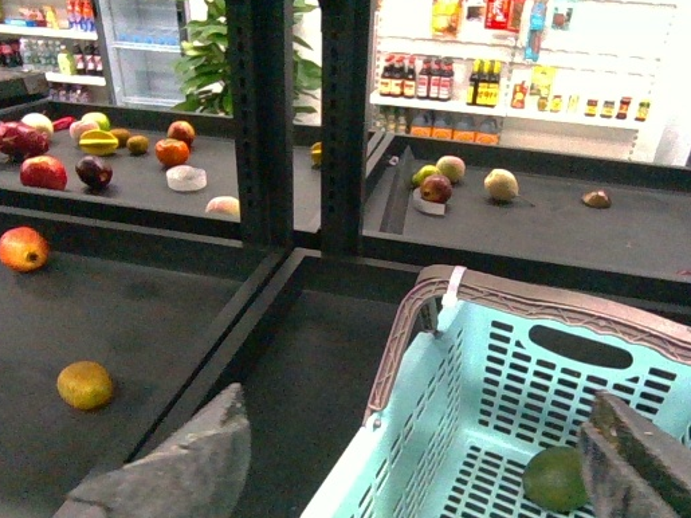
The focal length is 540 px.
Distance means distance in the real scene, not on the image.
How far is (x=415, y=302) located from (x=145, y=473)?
34.9 cm

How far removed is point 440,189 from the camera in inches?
52.83

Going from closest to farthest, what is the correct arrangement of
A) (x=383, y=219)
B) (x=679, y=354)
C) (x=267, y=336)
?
(x=679, y=354), (x=267, y=336), (x=383, y=219)

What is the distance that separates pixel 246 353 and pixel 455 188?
3.049ft

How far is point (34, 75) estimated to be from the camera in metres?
1.89

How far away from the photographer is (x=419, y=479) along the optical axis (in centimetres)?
53.2

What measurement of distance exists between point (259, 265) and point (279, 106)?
0.900 ft

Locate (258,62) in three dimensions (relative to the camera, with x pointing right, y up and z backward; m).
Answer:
(-0.134, 0.304, -0.851)

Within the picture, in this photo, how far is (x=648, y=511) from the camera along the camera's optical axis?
0.248 ft

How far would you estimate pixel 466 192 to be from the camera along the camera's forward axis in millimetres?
1463

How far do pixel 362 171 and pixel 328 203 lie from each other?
82 millimetres

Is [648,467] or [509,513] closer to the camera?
[648,467]

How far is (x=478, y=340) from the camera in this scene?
2.017 ft

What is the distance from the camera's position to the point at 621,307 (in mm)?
352

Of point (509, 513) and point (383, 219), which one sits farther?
point (383, 219)

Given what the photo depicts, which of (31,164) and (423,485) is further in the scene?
(31,164)

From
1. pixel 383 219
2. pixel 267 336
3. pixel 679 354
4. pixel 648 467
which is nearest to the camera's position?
pixel 648 467

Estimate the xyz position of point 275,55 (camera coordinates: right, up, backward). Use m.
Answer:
(-0.107, 0.315, -0.852)

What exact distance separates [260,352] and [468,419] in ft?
1.05

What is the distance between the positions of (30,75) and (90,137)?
498mm

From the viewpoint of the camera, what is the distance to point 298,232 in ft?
3.36

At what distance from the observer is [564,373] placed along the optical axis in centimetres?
57.8

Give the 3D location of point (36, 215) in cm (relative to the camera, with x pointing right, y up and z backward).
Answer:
(-59.5, 8.3, -105.9)
